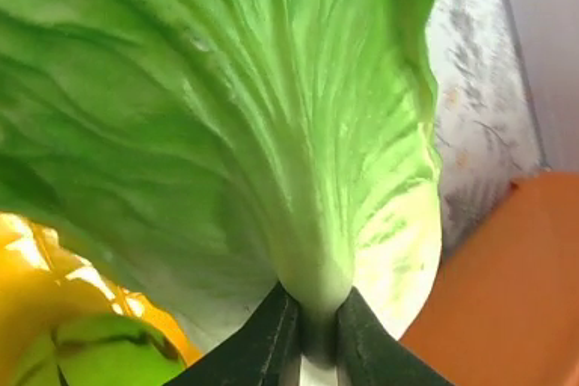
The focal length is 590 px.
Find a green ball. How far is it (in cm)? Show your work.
Position in the image: (109, 355)
Endpoints: (22, 355), (178, 353)
Size in pixels = √((178 − 22)² + (355 − 353)²) = 156 px
Real size ≈ 6.6 cm
Distance from the camera = focal length × real size / size in pixels = 590 × 6.6 / 156 = 25.0 cm
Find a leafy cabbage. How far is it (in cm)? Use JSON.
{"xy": [162, 58], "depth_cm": 12.7}
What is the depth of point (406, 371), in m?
0.089
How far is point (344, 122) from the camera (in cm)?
14.1
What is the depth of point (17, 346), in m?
0.285
